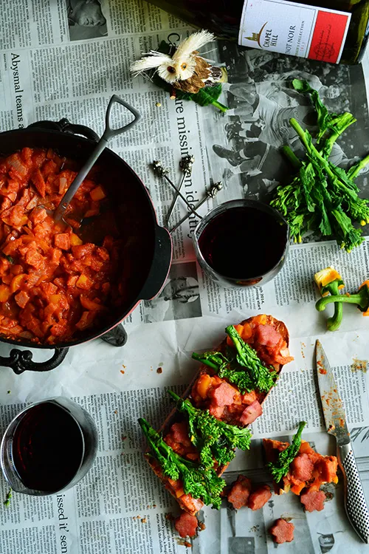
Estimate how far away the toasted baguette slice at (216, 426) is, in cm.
102.0
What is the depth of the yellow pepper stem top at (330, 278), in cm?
104.2
